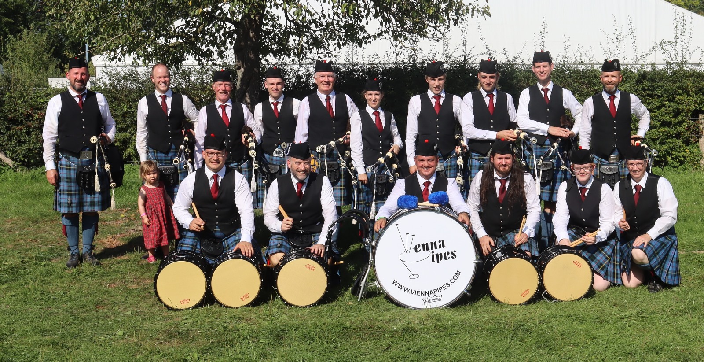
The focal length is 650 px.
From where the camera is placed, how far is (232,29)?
8.50m

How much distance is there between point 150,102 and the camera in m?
5.46

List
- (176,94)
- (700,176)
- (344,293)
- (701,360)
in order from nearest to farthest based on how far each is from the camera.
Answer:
(701,360) < (344,293) < (176,94) < (700,176)

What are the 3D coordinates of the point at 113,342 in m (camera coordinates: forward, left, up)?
(3.75, 1.39, -0.94)

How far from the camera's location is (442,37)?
888 centimetres

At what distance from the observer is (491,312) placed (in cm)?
416

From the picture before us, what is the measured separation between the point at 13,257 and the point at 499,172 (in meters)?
4.20

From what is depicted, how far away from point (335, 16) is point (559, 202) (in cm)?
447

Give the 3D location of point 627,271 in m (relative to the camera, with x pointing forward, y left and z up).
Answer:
(4.76, -2.03, -0.67)

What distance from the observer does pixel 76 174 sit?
530cm

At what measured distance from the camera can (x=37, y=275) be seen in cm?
514

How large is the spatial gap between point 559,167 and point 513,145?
1.69 ft

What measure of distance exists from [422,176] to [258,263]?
1.38 m

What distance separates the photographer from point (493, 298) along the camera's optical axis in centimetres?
435

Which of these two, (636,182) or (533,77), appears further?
(533,77)

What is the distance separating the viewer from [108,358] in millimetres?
3510

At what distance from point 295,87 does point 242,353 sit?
662 cm

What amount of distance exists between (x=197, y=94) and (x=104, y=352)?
6.59 m

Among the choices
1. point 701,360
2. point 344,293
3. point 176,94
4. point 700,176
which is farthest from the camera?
point 700,176

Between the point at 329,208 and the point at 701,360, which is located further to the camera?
the point at 329,208

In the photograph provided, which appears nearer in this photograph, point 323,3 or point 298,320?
point 298,320

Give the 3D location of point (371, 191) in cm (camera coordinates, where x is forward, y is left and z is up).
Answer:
(552, -16, -9)

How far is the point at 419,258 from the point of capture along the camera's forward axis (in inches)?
164
